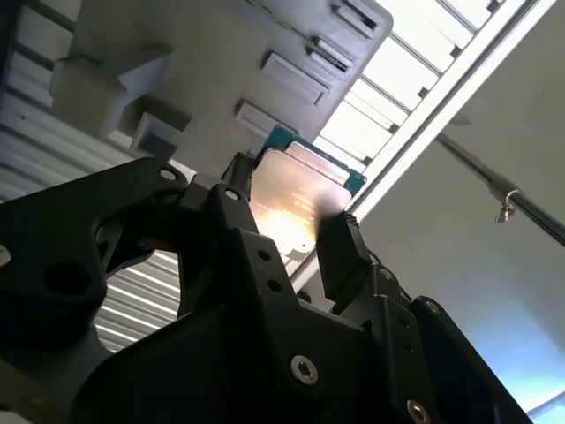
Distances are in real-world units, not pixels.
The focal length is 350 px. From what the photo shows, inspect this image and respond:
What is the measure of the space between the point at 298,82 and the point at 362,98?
0.064 meters

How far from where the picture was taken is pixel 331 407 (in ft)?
0.213

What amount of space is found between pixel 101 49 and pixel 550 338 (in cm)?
232.5

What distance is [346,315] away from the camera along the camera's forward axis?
0.111 metres

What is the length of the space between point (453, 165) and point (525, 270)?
69.0cm

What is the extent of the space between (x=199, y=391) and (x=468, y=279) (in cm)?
176.4

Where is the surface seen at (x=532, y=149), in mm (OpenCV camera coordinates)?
(908, -223, 1250)

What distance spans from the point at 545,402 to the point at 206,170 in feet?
9.095

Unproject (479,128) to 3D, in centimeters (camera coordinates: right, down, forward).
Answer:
(69.1, -28.9, 120.8)

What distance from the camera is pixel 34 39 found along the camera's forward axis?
28.6 cm

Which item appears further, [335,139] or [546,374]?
[546,374]

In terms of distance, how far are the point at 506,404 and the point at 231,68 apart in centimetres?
28.8

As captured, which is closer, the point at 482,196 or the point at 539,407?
the point at 482,196

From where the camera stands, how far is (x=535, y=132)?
3.994 feet

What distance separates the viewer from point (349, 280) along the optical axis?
12.9 centimetres

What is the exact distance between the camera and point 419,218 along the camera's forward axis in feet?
4.578

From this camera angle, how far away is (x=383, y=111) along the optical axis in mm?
326

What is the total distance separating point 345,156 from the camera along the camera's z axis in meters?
0.349

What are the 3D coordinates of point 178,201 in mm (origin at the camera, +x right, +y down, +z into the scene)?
(-30, -3, 102)

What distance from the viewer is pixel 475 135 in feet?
4.008

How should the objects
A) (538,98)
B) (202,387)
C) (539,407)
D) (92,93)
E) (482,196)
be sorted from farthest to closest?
(539,407) → (482,196) → (538,98) → (92,93) → (202,387)

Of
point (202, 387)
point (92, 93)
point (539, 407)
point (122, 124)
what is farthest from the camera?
point (539, 407)

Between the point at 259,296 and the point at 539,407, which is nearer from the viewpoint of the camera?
the point at 259,296
